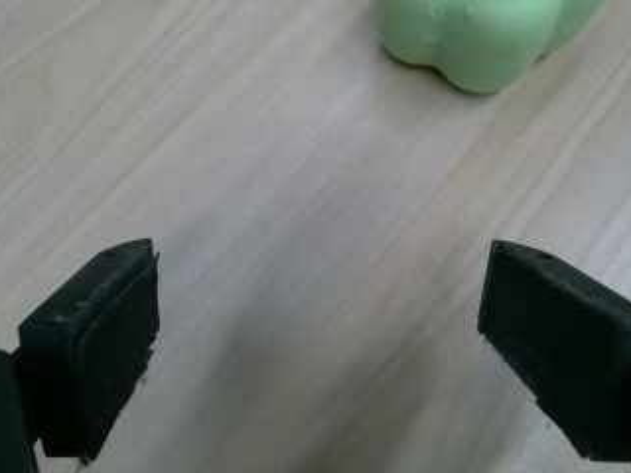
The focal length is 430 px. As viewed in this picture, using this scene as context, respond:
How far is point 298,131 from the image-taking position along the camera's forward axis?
0.147m

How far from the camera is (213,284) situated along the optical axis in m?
0.132

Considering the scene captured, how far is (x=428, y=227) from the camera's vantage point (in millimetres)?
135

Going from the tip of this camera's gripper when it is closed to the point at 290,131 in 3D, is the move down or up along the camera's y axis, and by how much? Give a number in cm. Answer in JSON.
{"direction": "up", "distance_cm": 4.4}

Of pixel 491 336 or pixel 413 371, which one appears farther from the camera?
pixel 413 371

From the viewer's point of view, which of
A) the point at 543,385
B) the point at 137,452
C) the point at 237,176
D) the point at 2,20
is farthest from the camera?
the point at 2,20

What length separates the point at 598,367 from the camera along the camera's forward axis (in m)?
0.069

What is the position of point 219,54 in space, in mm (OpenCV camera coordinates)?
(-36, -69, 159)

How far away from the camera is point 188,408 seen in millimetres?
121

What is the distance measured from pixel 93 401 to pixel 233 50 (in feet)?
0.443

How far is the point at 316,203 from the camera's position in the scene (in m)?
0.139

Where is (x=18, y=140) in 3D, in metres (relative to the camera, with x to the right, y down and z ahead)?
(-0.111, -0.036, 0.151)

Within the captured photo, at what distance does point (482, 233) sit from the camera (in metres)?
0.134

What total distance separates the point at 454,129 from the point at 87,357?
5.01 inches

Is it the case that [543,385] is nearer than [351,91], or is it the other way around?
[543,385]

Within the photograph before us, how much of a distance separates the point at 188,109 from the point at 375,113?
6.7cm

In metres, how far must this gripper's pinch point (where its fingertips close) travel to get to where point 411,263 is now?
0.033

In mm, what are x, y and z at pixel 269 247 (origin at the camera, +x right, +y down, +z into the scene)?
(-15, 3, 135)

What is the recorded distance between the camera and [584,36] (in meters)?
0.155

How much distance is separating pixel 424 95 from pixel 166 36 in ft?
0.332

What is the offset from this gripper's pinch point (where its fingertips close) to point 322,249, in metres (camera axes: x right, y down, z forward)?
(0.001, -0.004, 0.020)

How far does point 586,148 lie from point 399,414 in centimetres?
10.1

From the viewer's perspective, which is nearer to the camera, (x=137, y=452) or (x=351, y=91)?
(x=137, y=452)

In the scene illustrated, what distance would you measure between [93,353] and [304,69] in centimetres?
12.4

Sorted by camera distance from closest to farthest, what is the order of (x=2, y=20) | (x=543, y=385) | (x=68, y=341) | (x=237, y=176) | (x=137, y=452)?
(x=68, y=341), (x=543, y=385), (x=137, y=452), (x=237, y=176), (x=2, y=20)

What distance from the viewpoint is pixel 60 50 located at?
16.3cm

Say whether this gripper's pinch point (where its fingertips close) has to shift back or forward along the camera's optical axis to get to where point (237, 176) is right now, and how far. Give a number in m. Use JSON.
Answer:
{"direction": "forward", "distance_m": 0.029}
